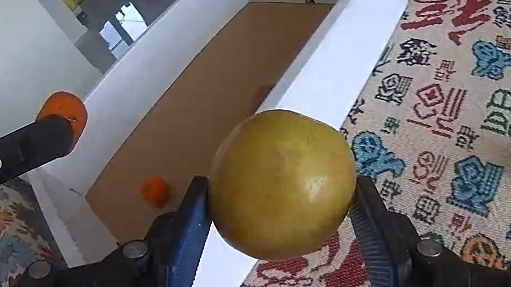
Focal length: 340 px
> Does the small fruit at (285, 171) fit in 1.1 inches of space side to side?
No.
